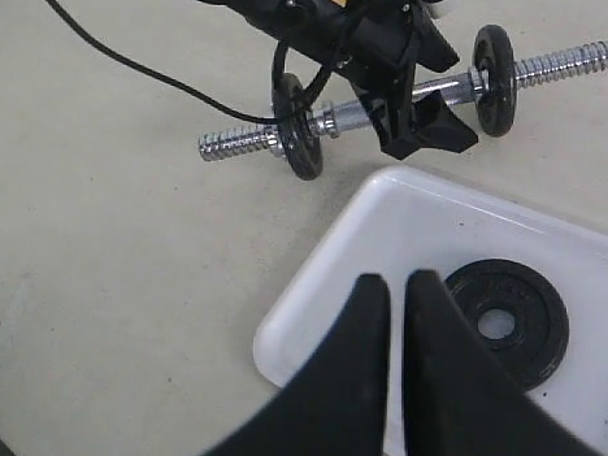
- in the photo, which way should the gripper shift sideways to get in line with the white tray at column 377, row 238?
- left
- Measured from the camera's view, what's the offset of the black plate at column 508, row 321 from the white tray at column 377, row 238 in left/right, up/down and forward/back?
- right 0.091 m / down 0.046 m / back 0.069 m
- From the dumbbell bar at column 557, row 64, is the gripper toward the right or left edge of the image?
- left
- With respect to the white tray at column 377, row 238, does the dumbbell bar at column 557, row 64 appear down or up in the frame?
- up
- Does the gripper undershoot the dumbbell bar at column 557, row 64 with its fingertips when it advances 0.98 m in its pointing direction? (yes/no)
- no
